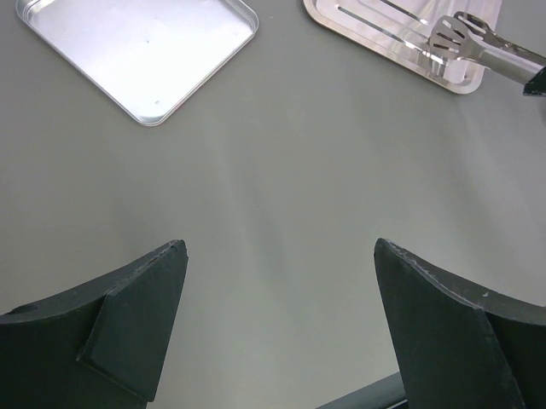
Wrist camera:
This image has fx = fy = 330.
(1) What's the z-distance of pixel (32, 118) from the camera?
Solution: ~12.8 in
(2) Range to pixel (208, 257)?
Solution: ~13.3 in
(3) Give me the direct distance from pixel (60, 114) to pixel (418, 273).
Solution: ~14.4 in
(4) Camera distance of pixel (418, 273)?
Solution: ~4.0 in
